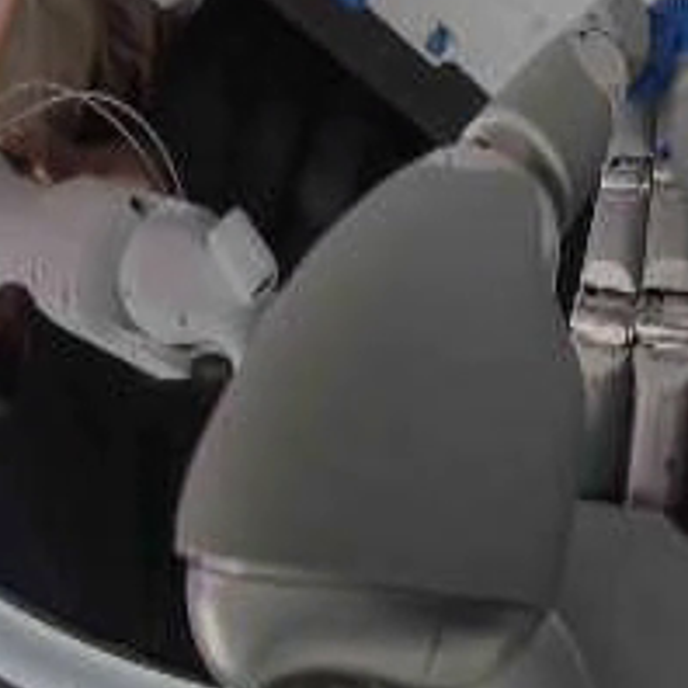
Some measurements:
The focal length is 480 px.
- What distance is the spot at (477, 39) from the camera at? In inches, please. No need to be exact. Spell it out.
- ten inches
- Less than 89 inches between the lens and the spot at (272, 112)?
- yes
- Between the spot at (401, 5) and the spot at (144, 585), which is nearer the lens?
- the spot at (401, 5)
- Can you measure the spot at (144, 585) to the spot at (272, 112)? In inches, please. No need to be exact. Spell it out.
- fifty-one inches
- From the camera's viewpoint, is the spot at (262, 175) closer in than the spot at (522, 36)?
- no
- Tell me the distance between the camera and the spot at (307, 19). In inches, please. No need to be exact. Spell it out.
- twenty-four inches
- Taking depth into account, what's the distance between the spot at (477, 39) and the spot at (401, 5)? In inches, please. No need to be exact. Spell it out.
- two inches
